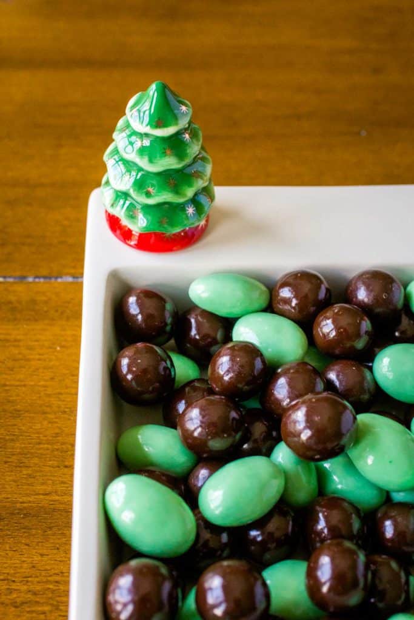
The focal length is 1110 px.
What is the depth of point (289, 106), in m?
0.451
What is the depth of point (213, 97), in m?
0.453
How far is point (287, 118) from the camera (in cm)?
44.7
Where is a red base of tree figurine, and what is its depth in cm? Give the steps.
Position in the image: (156, 237)
Edges: (111, 231), (198, 238)
Size in the image = sqrt((198 - 111)**2 + (238 - 231)**2) = 87 px
Actual size ~ 2.8 cm
Distance = focal length * actual size / size in the image = 1110 * 2.8 / 87 = 35.7 cm
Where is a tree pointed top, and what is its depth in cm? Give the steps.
Position in the image: (158, 111)
Edges: (126, 109), (191, 112)
Size in the image = sqrt((191 - 126)**2 + (112 - 109)**2) = 65 px
Actual size ~ 1.9 cm
Distance = focal length * actual size / size in the image = 1110 * 1.9 / 65 = 32.4 cm
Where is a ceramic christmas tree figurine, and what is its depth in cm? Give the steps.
Position in the image: (157, 174)
Edges: (156, 82), (159, 250)
Size in the image = sqrt((159 - 156)**2 + (250 - 82)**2) = 168 px
Actual size ~ 5.2 cm
Distance = focal length * actual size / size in the image = 1110 * 5.2 / 168 = 34.4 cm
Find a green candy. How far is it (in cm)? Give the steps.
Position in the image: (150, 516)
Edges: (109, 485), (189, 547)
Size in the image = sqrt((189 - 109)**2 + (547 - 485)**2) = 101 px
Actual size ~ 2.8 cm
Distance = focal length * actual size / size in the image = 1110 * 2.8 / 101 = 30.8 cm
